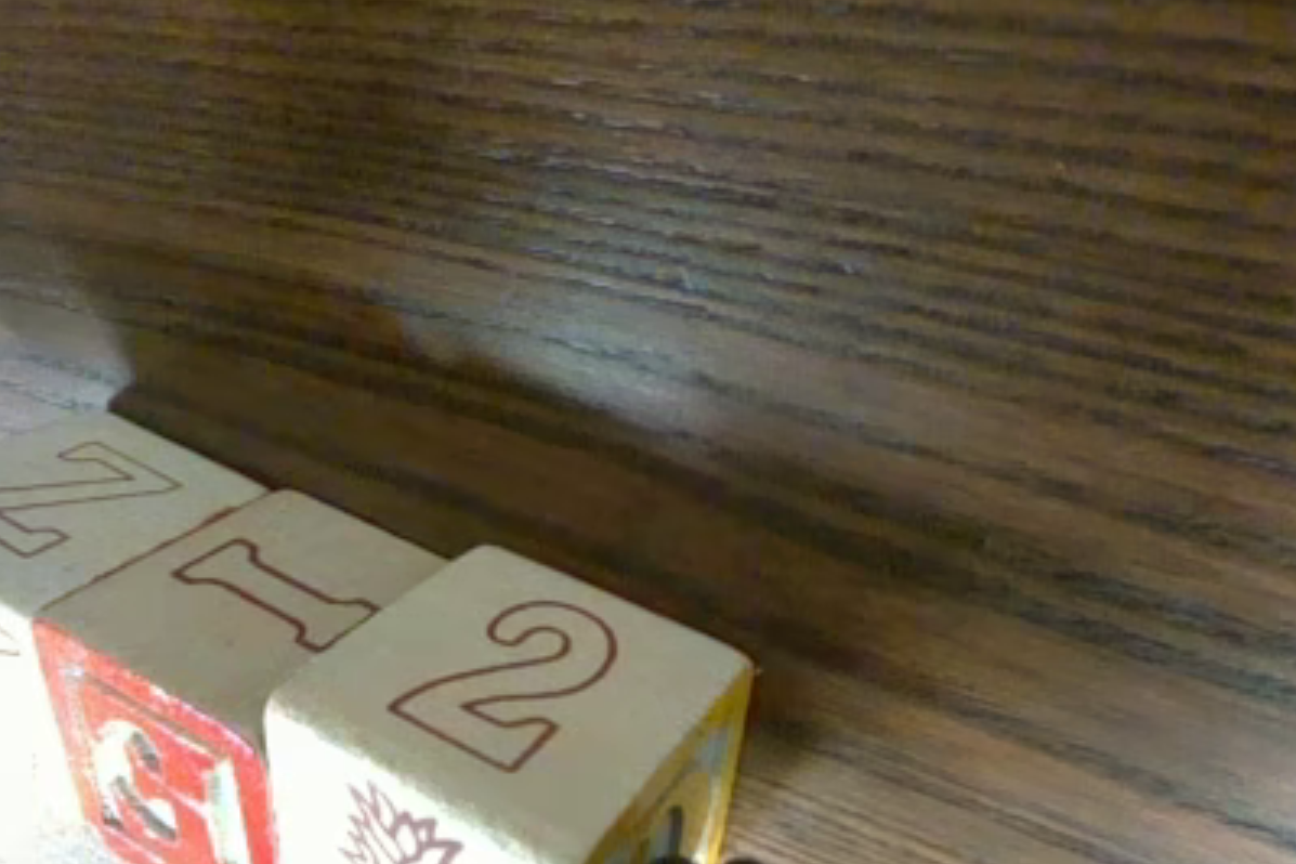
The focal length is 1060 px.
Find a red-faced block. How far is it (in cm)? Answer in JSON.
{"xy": [170, 644], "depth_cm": 9.4}
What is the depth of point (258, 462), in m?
0.12
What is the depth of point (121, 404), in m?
0.13
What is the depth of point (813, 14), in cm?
7.1
